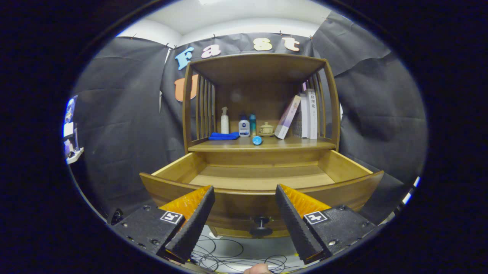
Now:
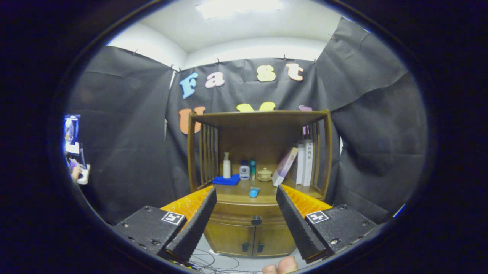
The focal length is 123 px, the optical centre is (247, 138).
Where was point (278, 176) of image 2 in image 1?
[281, 127]
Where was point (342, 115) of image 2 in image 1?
[340, 81]
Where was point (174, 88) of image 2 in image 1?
[170, 63]
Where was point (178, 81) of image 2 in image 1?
[173, 56]
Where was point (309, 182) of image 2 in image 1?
[315, 135]
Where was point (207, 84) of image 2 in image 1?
[203, 55]
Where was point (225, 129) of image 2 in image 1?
[222, 86]
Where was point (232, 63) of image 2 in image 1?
[228, 37]
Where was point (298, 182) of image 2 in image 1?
[304, 135]
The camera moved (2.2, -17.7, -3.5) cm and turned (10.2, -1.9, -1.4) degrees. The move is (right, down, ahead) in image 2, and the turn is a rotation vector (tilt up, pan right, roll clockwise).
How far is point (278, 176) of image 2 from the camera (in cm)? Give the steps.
Same point in image 1: (281, 127)
Lens distortion: too large to triangulate
Estimated depth ≈ 58.8 cm
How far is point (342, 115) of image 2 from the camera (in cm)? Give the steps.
Same point in image 1: (340, 81)
Lens distortion: too large to triangulate
Estimated depth ≈ 78.7 cm
